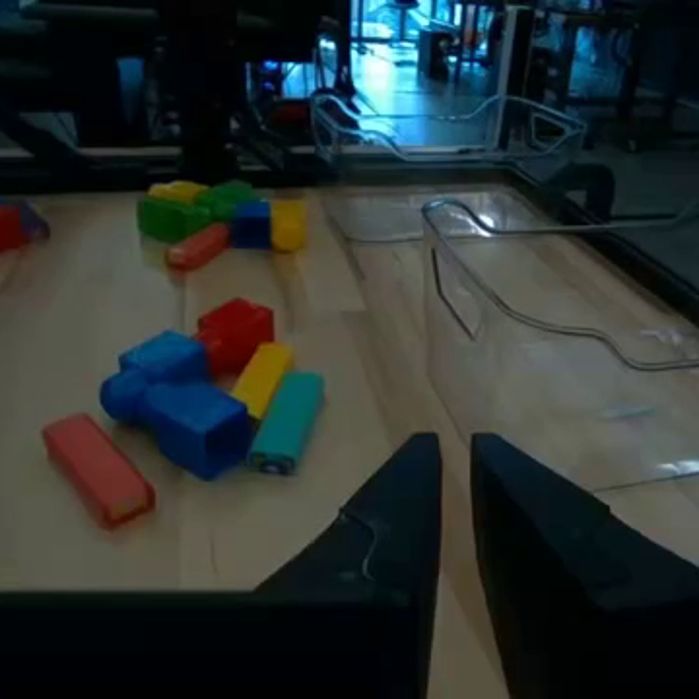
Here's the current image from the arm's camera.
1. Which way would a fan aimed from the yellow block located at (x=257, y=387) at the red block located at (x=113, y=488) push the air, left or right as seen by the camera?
Left.
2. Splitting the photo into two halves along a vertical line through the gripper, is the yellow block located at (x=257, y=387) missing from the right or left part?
Right.
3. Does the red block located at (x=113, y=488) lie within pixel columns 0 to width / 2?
Yes.
